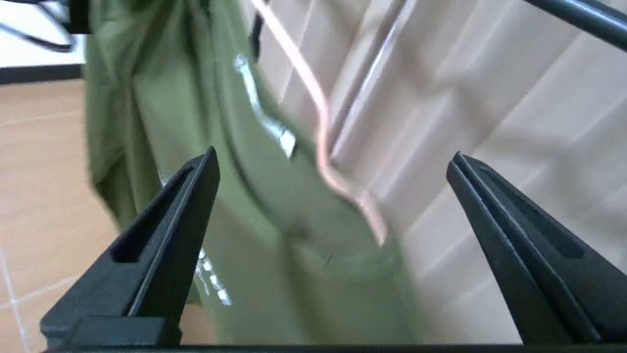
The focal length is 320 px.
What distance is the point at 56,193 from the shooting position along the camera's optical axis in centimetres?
113.6

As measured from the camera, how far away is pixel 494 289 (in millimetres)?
697

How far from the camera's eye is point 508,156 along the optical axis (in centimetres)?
56.8

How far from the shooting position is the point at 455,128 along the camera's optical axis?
614mm

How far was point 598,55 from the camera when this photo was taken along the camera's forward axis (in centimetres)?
43.6

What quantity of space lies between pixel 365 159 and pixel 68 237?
1.016 metres

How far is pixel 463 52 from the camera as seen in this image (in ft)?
1.808

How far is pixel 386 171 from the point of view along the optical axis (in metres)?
0.779

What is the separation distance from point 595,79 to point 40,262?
4.649ft

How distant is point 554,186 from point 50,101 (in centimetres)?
185.1

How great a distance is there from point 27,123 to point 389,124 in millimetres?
1484

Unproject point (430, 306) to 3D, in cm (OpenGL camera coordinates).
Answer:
(31.8, -34.2, -84.2)

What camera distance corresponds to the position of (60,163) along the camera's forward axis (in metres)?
1.222

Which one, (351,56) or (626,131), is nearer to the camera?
(626,131)

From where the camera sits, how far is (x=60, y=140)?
1289 mm

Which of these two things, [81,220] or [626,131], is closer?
[626,131]

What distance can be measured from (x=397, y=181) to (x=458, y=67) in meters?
0.290

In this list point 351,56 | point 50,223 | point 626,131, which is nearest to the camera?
point 626,131

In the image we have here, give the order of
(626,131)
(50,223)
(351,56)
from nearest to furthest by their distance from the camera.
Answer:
1. (626,131)
2. (351,56)
3. (50,223)

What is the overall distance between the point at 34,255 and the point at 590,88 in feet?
4.696

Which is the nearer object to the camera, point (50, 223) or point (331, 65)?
point (331, 65)

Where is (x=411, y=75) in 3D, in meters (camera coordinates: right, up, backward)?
(0.195, 0.200, -0.613)

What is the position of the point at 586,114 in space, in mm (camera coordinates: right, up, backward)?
(413, 97, -470)
